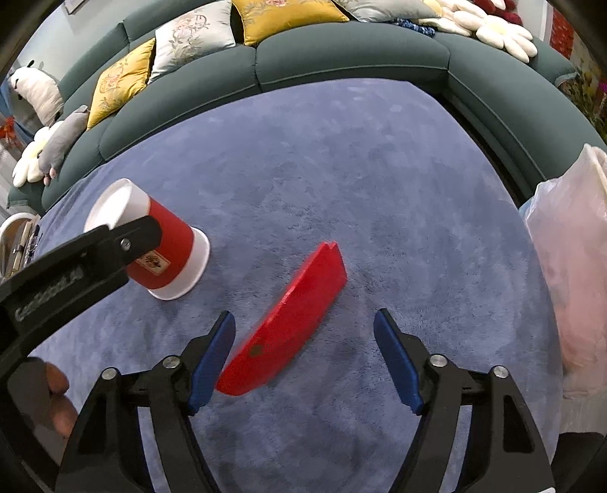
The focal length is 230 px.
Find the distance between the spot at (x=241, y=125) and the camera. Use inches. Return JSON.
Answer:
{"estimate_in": 10.3}
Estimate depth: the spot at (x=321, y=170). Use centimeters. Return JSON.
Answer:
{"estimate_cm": 20.3}
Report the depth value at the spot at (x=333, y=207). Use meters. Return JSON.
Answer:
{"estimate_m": 0.184}
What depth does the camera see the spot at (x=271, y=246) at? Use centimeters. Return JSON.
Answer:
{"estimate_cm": 17.8}
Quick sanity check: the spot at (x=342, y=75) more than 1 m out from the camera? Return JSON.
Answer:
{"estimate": false}
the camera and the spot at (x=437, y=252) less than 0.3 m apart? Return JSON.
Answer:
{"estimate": true}
